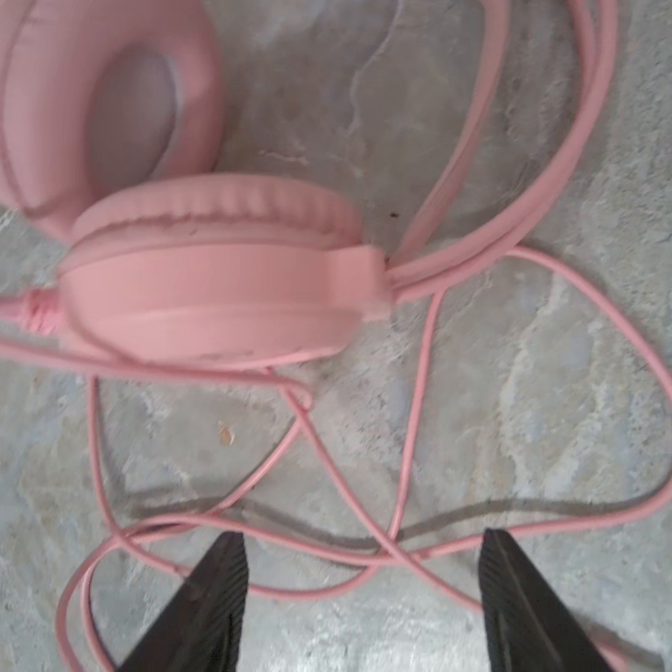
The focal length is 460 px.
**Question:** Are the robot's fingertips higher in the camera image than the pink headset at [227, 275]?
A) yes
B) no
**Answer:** B

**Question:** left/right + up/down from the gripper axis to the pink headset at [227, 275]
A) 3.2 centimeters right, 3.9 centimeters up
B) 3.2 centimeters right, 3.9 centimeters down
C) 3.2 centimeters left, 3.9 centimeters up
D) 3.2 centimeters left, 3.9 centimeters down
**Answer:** C

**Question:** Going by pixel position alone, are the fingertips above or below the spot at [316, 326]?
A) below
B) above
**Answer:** A

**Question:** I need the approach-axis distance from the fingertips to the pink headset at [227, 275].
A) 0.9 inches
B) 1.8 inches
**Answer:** B

